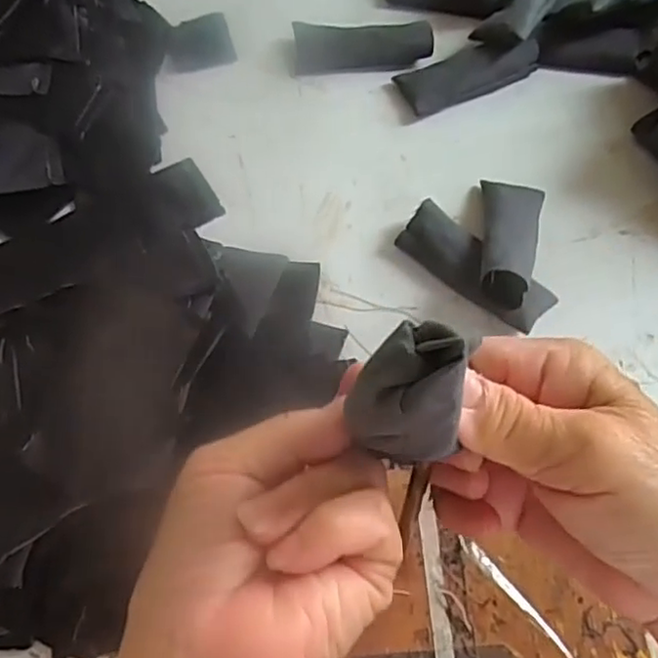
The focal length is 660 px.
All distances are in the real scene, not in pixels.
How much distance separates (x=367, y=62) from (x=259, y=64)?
0.283ft

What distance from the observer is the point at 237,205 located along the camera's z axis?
462 mm

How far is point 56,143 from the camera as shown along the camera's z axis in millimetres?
458

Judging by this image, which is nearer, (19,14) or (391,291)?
(391,291)

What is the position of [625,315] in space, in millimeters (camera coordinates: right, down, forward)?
(189, -8, 418)

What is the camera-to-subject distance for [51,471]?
1.129 ft

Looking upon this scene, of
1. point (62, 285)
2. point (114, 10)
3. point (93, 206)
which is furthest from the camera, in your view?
point (114, 10)

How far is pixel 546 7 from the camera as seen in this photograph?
49.9 cm

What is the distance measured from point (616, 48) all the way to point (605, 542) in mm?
449

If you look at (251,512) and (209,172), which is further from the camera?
(209,172)

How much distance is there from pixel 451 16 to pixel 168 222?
295 millimetres

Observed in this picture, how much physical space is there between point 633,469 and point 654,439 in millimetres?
14

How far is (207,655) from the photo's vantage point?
17.0 cm

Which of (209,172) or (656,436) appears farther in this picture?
(209,172)

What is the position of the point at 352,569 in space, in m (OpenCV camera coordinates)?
(0.007, 0.070, 0.192)

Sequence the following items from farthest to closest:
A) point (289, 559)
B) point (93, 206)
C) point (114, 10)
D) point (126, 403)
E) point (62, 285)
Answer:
1. point (114, 10)
2. point (93, 206)
3. point (62, 285)
4. point (126, 403)
5. point (289, 559)

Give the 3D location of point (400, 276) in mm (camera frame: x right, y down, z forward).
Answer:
(48, -35, 435)

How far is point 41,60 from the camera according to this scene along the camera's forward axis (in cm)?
46.8

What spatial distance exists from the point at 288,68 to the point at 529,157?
0.201 meters

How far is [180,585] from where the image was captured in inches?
7.06

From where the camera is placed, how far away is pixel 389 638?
1.078 feet

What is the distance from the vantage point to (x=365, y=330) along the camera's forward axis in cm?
41.5

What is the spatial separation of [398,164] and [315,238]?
0.292ft
